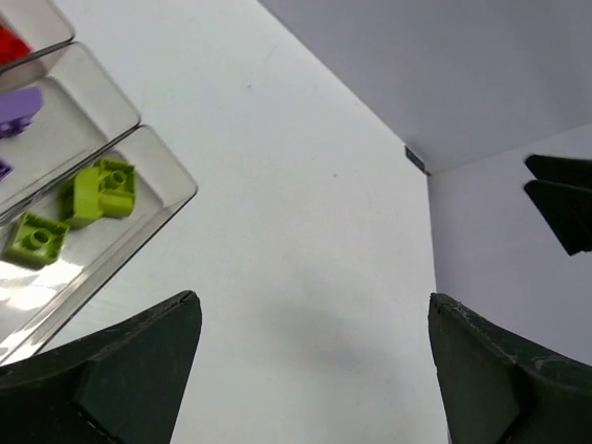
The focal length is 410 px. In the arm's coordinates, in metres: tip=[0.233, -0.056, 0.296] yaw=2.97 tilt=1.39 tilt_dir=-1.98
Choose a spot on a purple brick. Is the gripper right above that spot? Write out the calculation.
Purple brick: at (19, 105)
Where the gripper would land: (22, 361)
Error right in the picture ≈ -0.061 m
Error up in the picture ≈ 0.185 m
Picture right, in the arm's axes = (cos(yaw), sin(yaw)) = (cos(2.97), sin(2.97)) = (-0.985, 0.171)
Picture up, in the arm's axes = (-sin(yaw), cos(yaw)) = (-0.171, -0.985)
Move = error right × picture right + error up × picture up = -0.061 × (-0.985, 0.171) + 0.185 × (-0.171, -0.985) = (0.028, -0.193) m
Target = tip + move = (0.233, -0.056) + (0.028, -0.193) = (0.261, -0.249) m
Distance to move = √(0.028² + (-0.193)²) = 0.195 m
Lined up (within 0.02 m)? 0.195 ≥ 0.02, so no
